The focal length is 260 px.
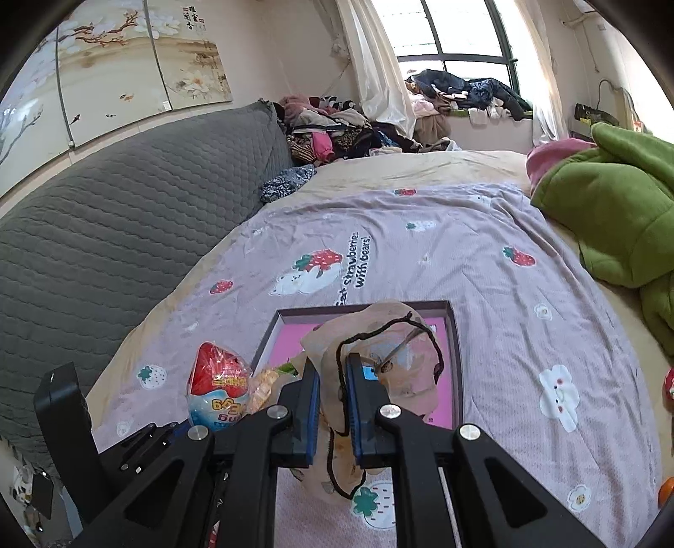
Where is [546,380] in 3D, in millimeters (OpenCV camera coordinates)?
(283, 114, 245)

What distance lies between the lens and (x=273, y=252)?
0.69 meters

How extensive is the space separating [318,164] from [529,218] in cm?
140.3

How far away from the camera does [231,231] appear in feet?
3.42

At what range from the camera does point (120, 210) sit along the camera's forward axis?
0.58m

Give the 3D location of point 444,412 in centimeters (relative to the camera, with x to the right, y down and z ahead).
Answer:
(13.3, 14.3, 27.3)

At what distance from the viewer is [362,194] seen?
32.94 inches

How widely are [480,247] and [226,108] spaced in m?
1.70

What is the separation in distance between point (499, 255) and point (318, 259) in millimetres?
404

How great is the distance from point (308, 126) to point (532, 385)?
189.4 centimetres

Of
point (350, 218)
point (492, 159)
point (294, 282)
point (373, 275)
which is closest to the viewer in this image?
point (373, 275)

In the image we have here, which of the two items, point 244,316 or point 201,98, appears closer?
point 244,316

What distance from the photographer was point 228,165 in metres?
1.04

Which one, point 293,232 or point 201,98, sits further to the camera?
point 201,98

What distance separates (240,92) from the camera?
134.8 centimetres

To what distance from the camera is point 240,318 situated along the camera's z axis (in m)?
0.52

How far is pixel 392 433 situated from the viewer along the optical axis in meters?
0.07
